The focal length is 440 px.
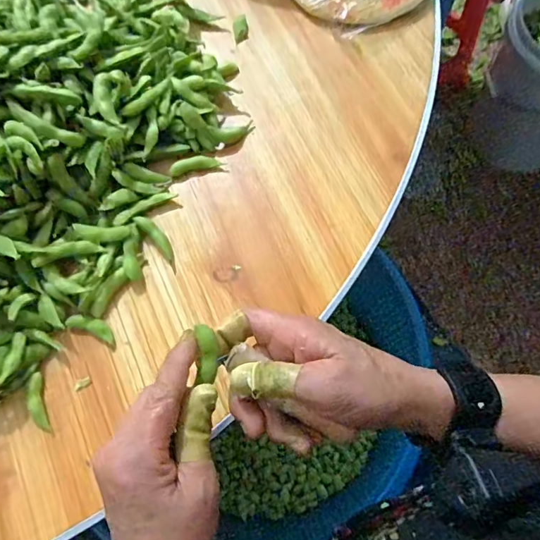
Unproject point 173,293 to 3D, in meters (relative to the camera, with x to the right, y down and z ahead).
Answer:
(-0.079, 0.020, 0.364)

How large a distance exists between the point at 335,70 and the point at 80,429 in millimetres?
388

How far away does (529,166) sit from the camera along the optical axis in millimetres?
1131

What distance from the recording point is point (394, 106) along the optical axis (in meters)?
0.421

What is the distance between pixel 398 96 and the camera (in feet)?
1.389

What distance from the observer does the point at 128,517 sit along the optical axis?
0.228m

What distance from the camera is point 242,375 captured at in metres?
0.266

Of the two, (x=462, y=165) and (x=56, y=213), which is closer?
(x=56, y=213)

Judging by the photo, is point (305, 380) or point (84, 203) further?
point (84, 203)

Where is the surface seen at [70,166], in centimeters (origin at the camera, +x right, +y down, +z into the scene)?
(-16.4, -8.4, 37.0)

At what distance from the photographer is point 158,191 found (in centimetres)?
39.4

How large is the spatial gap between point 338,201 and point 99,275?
0.682 feet

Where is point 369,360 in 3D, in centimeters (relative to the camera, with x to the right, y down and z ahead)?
(5.9, 5.4, 26.1)

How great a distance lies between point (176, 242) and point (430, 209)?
3.255 ft

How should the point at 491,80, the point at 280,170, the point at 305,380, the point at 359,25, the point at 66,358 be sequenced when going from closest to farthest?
the point at 305,380, the point at 66,358, the point at 280,170, the point at 359,25, the point at 491,80

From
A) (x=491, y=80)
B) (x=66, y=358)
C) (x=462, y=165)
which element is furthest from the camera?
(x=462, y=165)

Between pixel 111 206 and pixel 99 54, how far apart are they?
0.134m

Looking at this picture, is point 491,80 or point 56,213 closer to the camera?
point 56,213

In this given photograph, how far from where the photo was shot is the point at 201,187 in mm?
399

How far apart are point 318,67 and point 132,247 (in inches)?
9.86

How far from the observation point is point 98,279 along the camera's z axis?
0.358 meters

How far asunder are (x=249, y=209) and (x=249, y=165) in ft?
0.148

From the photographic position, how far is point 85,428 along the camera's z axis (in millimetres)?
331
